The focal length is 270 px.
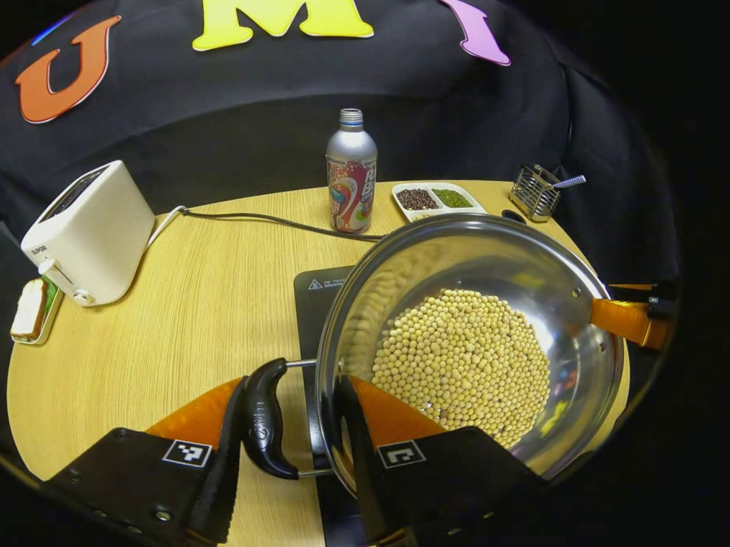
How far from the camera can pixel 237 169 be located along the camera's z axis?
45.5 centimetres

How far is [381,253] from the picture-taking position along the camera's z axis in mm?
169

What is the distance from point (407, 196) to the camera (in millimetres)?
419

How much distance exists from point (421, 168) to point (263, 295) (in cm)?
51.0

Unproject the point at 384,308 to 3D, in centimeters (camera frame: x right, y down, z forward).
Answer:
(1.6, 3.0, 19.9)

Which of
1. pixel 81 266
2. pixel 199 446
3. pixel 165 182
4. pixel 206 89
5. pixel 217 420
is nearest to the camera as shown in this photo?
pixel 199 446

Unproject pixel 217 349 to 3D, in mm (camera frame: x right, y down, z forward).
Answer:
(-153, 95, 235)

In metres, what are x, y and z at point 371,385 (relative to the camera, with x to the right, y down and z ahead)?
(0.006, 0.068, 0.128)

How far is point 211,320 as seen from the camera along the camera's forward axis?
0.26m

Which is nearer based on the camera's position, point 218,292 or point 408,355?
point 408,355

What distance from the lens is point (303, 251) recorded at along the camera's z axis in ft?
1.12

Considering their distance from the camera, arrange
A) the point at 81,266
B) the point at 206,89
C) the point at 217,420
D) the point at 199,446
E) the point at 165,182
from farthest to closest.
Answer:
the point at 165,182
the point at 206,89
the point at 81,266
the point at 217,420
the point at 199,446

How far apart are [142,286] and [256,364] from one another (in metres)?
0.23

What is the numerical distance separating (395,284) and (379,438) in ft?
0.43

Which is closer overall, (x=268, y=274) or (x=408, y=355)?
(x=408, y=355)

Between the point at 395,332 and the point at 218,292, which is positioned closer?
the point at 395,332

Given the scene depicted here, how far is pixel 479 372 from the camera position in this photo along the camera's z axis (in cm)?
19.1

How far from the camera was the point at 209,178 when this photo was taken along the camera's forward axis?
441 millimetres

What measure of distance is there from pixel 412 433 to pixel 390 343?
0.12 m

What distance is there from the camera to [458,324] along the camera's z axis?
21.8 centimetres

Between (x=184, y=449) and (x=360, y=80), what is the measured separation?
0.60m

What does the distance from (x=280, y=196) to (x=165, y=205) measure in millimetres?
293

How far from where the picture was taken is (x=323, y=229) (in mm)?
364
